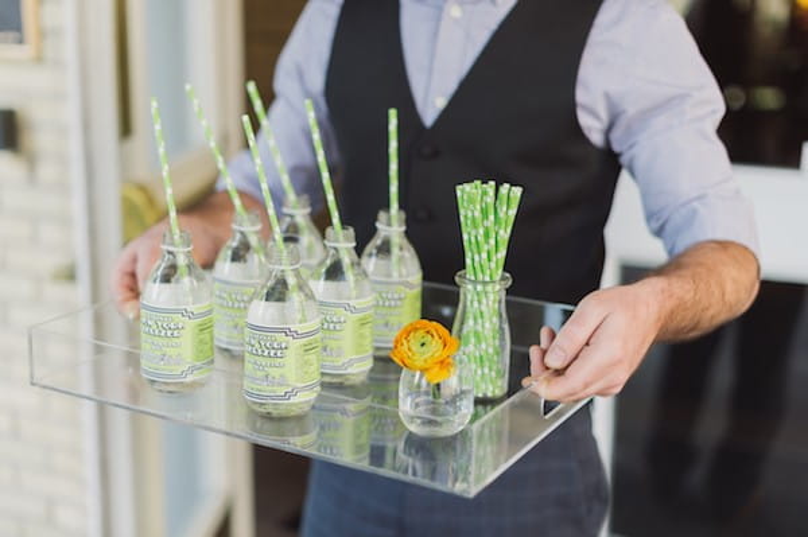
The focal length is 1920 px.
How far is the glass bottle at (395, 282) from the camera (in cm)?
177.0
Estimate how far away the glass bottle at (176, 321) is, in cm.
166.3
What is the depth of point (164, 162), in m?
1.661
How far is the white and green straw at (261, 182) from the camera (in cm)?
163.1
